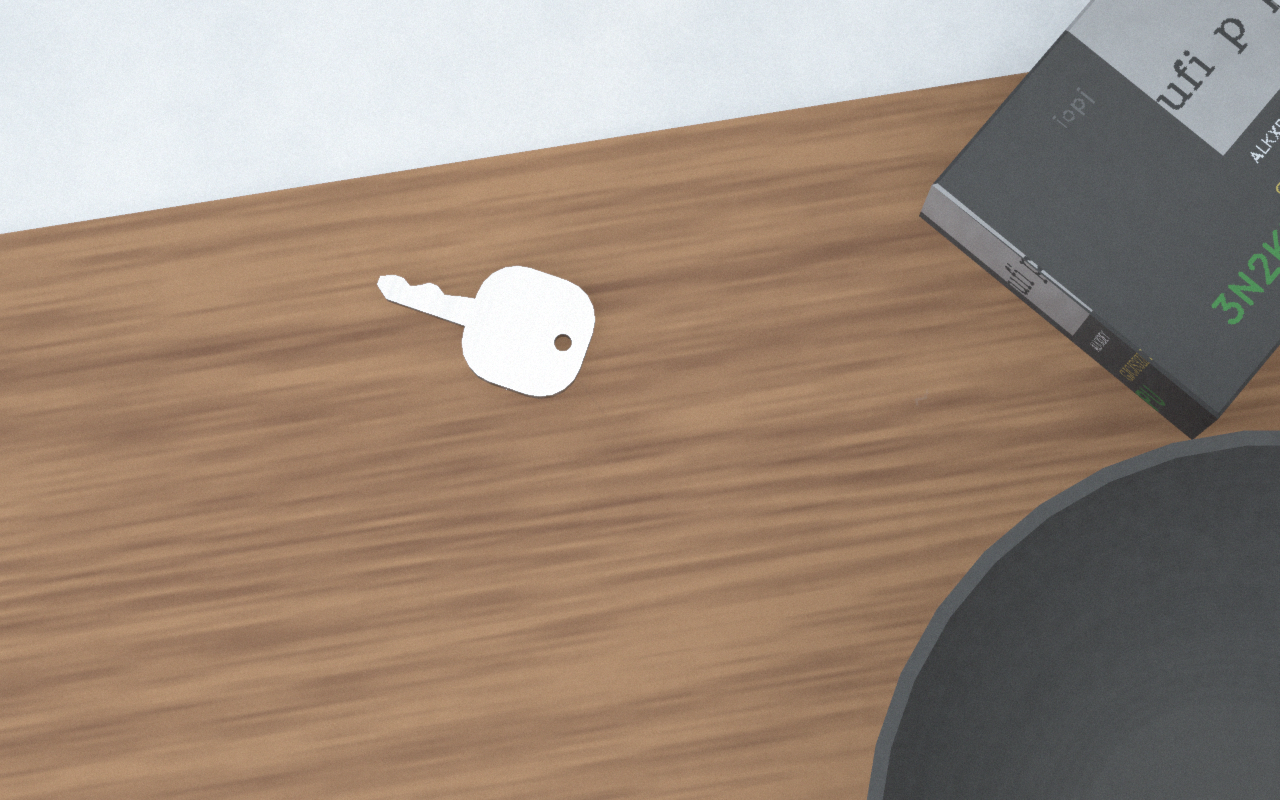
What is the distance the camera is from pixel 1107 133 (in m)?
0.60

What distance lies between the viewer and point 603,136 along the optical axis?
628mm

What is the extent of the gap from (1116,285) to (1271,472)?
5.3 cm

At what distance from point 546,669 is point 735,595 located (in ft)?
0.14

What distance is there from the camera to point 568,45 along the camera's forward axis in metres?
0.63

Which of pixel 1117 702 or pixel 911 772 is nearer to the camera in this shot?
pixel 911 772

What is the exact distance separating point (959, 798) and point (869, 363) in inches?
3.86

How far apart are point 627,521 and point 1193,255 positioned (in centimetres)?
13.2

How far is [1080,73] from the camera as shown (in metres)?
0.60

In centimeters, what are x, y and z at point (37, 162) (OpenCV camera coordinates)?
(-13.3, -5.2, 62.7)

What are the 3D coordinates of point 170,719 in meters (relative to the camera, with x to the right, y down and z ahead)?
(-0.100, 0.068, 0.605)

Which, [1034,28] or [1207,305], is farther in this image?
[1034,28]

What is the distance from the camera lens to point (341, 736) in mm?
604

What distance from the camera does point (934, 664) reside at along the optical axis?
1.825 feet

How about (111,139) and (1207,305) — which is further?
(111,139)

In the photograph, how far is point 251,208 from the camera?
24.56 inches

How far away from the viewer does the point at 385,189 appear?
625 millimetres

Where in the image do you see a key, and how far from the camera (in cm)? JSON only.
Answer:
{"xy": [512, 327], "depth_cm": 61.6}
